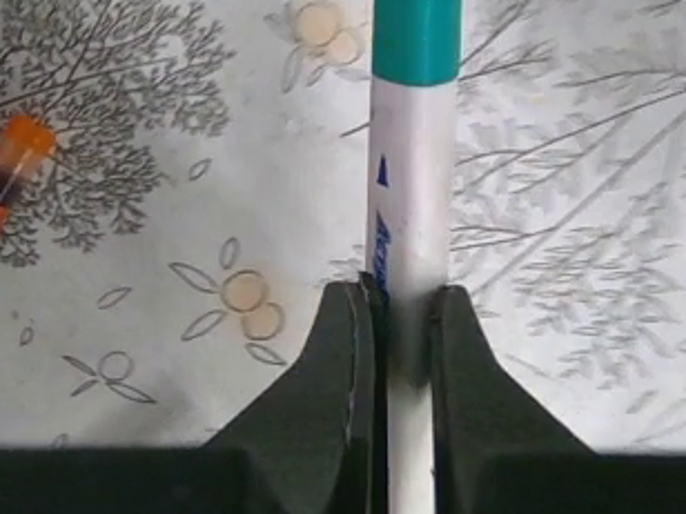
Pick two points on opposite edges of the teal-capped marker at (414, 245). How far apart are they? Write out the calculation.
Real size ≈ 1.2 cm
Edge pixels: (368, 244), (448, 247)
Size in the image = √((448 - 368)² + (247 - 244)²) = 80 px
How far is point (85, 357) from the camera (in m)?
0.205
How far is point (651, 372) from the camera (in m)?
0.232
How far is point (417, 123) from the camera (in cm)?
13.4
